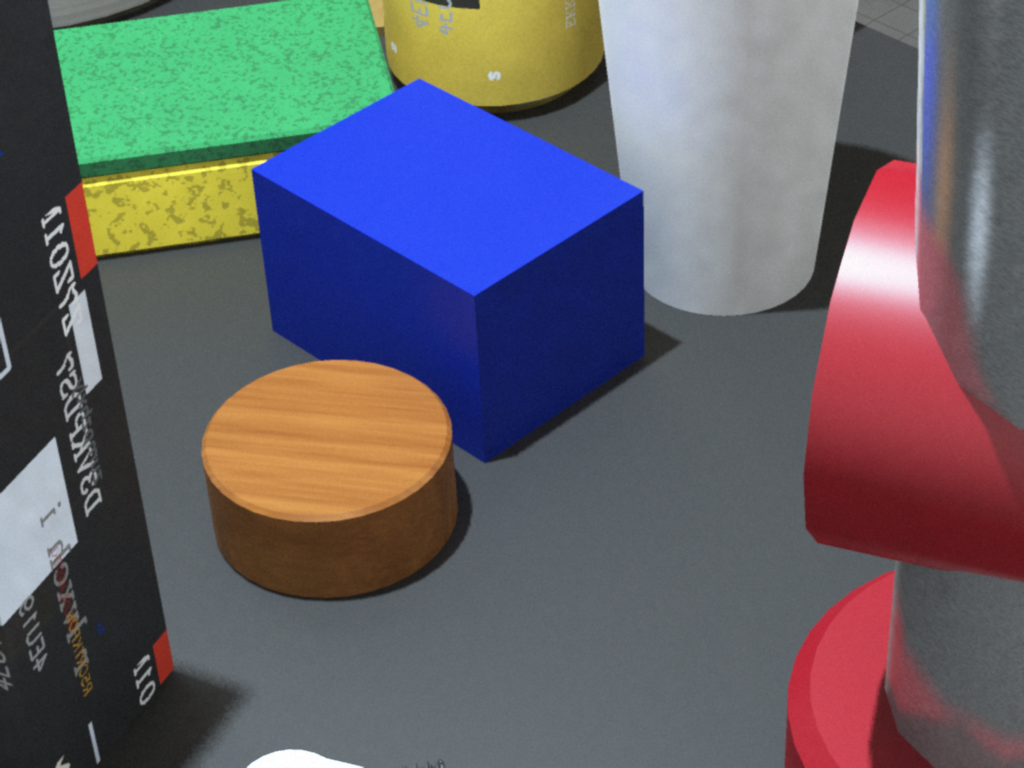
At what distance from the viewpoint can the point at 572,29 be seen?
0.639m

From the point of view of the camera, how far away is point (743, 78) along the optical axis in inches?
20.59

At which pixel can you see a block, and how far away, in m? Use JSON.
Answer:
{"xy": [455, 260], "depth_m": 0.513}

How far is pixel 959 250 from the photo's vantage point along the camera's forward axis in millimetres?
328

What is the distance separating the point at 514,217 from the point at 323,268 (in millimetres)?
50

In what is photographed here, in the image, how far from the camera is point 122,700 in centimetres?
46.7

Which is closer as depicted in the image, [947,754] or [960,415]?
[960,415]

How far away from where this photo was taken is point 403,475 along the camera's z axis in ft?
1.620

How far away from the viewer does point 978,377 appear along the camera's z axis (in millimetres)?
346

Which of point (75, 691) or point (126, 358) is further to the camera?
point (126, 358)

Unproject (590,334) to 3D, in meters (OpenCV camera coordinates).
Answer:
(0.019, -0.012, 0.542)

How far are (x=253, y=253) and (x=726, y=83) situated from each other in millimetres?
145

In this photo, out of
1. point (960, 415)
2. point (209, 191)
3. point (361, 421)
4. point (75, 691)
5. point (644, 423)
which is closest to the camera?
point (960, 415)

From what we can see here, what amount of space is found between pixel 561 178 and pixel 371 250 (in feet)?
0.161

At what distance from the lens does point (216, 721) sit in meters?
0.473

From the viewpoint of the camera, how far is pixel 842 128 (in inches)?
25.15

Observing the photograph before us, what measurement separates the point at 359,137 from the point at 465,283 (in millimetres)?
67

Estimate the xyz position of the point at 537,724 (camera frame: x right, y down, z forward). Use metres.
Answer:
(0.005, 0.070, 0.468)
